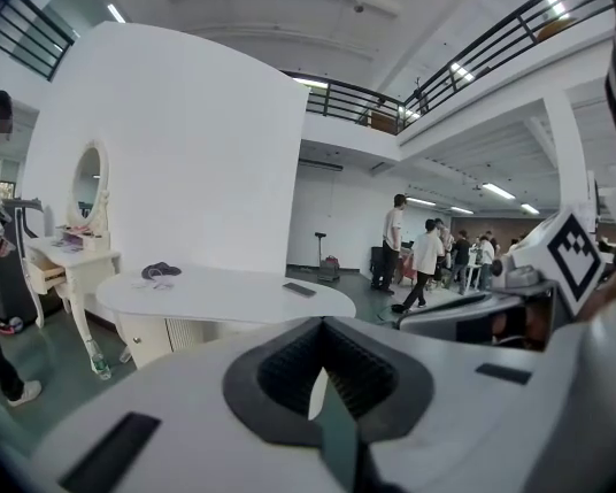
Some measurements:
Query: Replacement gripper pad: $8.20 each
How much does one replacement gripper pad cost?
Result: $8.20
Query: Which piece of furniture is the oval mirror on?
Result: The white dressing table
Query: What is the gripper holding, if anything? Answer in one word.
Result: Nothing
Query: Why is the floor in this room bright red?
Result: The floor isn't red; it is a dull green.
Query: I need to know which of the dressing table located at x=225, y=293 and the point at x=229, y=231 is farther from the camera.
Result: point at x=229, y=231
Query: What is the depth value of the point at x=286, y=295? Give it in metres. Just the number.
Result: 0.95
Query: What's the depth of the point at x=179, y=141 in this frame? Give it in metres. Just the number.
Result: 1.14
